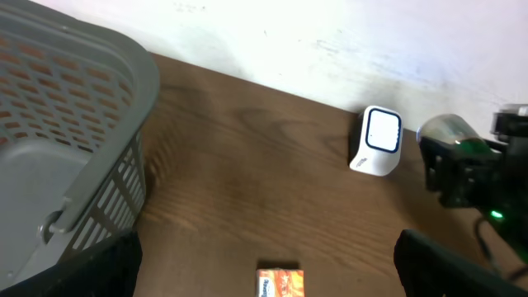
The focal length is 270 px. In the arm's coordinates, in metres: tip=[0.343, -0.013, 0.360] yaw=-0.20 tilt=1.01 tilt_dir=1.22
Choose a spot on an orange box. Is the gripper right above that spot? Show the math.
Orange box: at (281, 283)
Where the gripper would land: (208, 292)
Offset right in the image: about 0.107 m
Offset up in the image: about 0.012 m
Image right, in the arm's axes = (cos(yaw), sin(yaw)) = (cos(-0.20), sin(-0.20)) = (0.980, -0.199)
Image up, in the arm's axes = (-sin(yaw), cos(yaw)) = (0.199, 0.980)
Move = offset right * image right + offset up * image up = 0.107 * (0.980, -0.199) + 0.012 * (0.199, 0.980) = (0.107, -0.010) m
New position = tip + move = (0.343, -0.013) + (0.107, -0.010) = (0.450, -0.023) m
Length of the move = sqrt(0.107^2 + (-0.010)^2) = 0.107 m
Lined up (within 0.02 m)? 0.107 >= 0.02, so no
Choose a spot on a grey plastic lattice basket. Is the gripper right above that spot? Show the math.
Grey plastic lattice basket: at (79, 77)
Where the gripper would land: (208, 292)
Offset right in the image: about -0.172 m
Offset up in the image: about 0.195 m
Image right, in the arm's axes = (cos(yaw), sin(yaw)) = (cos(-0.20), sin(-0.20)) = (0.980, -0.199)
Image up, in the arm's axes = (-sin(yaw), cos(yaw)) = (0.199, 0.980)
Move = offset right * image right + offset up * image up = -0.172 * (0.980, -0.199) + 0.195 * (0.199, 0.980) = (-0.130, 0.225) m
New position = tip + move = (0.343, -0.013) + (-0.130, 0.225) = (0.213, 0.212) m
Length of the move = sqrt((-0.130)^2 + 0.225^2) = 0.260 m
Lined up (within 0.02 m)? 0.260 >= 0.02, so no
